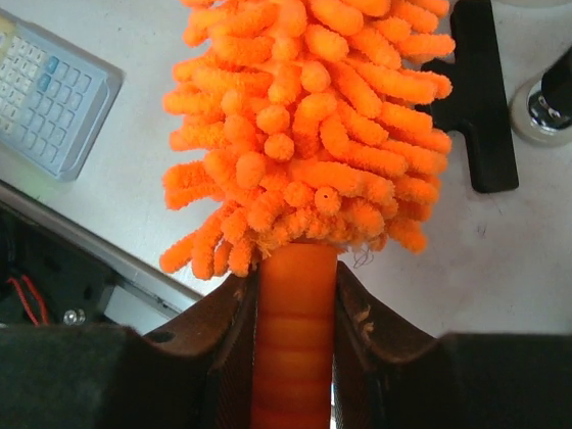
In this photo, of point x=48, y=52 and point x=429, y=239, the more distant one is point x=48, y=52.
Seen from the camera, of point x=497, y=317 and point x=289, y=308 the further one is point x=497, y=317.
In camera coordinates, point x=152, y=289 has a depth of 26.4 centimeters.
